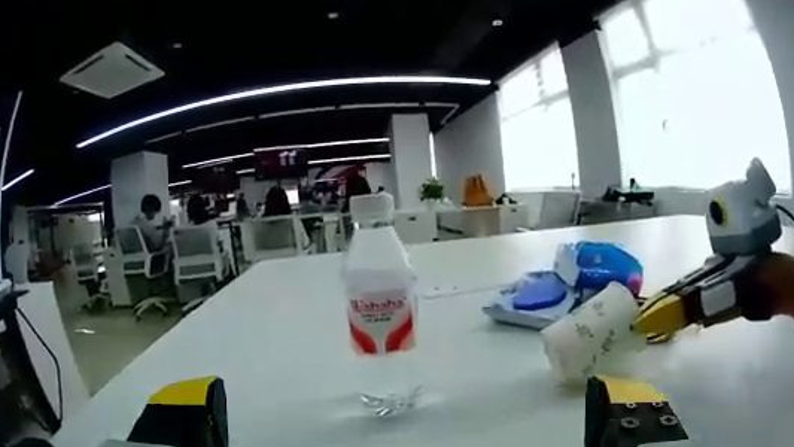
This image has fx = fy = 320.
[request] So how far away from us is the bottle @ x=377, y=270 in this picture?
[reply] 21.6 cm
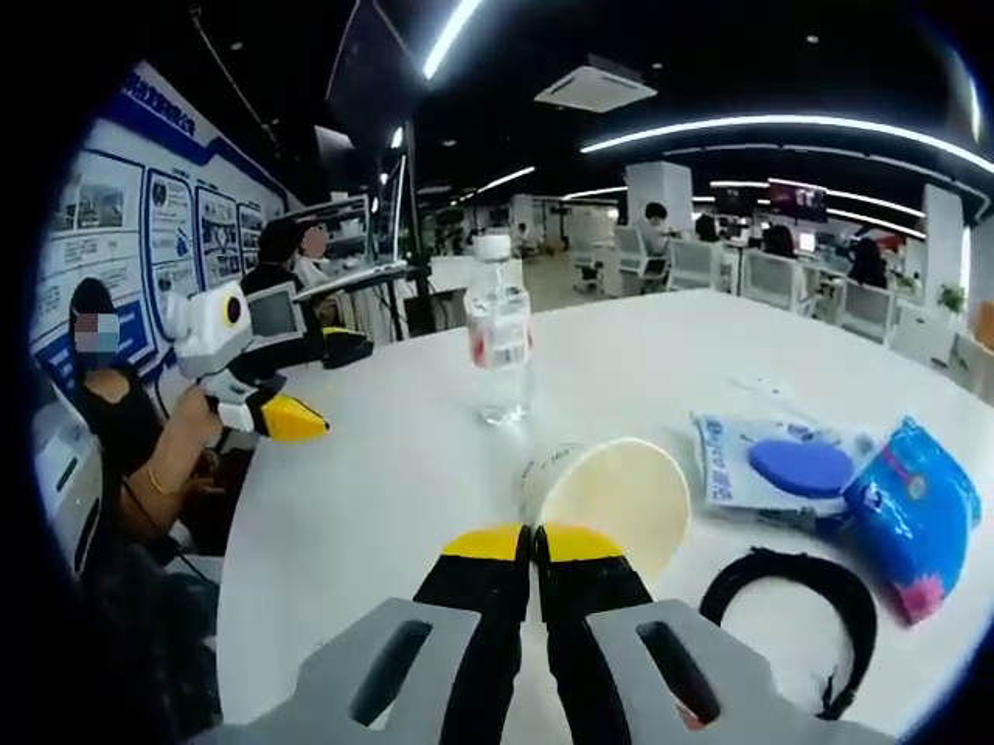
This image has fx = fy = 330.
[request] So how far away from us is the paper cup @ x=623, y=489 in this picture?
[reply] 12.1 cm
